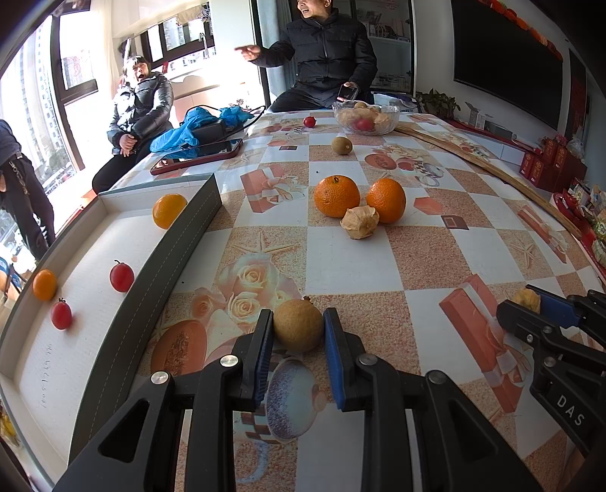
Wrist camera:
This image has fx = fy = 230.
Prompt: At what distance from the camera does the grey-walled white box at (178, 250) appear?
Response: 156 mm

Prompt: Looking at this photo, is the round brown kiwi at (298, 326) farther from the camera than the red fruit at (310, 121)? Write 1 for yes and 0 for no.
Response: 0

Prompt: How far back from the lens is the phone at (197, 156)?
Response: 327 mm

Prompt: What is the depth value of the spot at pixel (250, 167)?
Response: 279 mm

